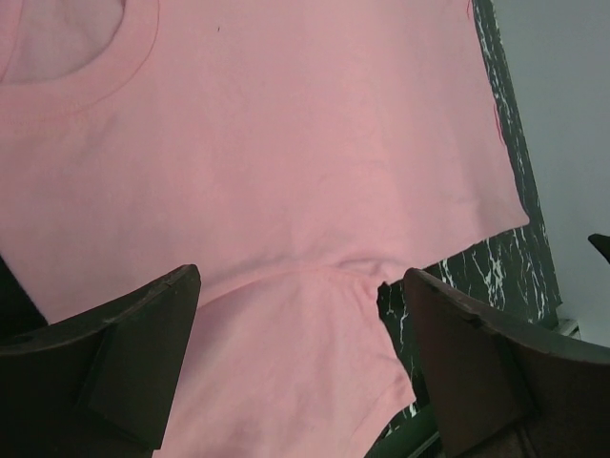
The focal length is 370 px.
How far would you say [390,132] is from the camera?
364 millimetres

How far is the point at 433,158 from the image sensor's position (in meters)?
0.41

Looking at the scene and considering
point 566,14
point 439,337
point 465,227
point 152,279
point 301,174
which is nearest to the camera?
point 439,337

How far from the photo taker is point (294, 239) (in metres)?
0.26

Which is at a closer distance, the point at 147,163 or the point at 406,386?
the point at 147,163

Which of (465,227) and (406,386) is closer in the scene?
(406,386)

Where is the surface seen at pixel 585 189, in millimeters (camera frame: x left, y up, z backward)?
(-486, 75, -640)

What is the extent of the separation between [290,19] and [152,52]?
132mm

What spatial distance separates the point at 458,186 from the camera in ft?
1.46

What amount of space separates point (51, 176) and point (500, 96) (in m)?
0.66

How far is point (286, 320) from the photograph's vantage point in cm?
23.9

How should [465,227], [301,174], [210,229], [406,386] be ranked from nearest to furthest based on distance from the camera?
[210,229]
[301,174]
[406,386]
[465,227]

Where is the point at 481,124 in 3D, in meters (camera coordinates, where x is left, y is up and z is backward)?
(-0.253, 0.155, -0.532)

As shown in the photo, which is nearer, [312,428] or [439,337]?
[439,337]

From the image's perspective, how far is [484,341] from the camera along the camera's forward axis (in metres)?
0.09

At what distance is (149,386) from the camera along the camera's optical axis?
0.340 feet

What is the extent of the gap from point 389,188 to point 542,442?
29.2 centimetres

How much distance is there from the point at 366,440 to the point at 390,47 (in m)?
0.37

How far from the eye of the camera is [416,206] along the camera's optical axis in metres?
0.37

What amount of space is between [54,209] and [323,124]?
200 millimetres

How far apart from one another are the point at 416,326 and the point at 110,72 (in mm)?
195

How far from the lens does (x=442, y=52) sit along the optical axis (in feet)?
1.59

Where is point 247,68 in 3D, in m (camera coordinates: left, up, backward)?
(0.041, 0.114, -0.257)
